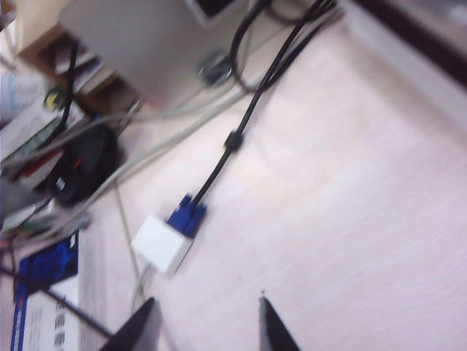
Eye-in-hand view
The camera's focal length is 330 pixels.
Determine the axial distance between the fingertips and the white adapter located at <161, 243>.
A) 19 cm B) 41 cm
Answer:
A) 19 cm
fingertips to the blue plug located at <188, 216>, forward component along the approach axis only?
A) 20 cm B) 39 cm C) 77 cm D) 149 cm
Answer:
A) 20 cm
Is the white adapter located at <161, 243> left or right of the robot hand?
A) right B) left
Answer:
B) left
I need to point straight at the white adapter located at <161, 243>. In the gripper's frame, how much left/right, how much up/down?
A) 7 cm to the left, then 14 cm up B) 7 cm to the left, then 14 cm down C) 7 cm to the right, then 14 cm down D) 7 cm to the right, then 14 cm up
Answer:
B) 7 cm to the left, then 14 cm down
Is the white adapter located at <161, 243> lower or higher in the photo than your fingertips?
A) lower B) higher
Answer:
B) higher
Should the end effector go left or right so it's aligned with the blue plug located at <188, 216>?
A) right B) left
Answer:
B) left
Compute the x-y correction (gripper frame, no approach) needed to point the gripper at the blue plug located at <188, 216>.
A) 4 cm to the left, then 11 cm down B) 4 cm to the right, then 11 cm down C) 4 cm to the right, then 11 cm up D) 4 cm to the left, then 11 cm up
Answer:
A) 4 cm to the left, then 11 cm down
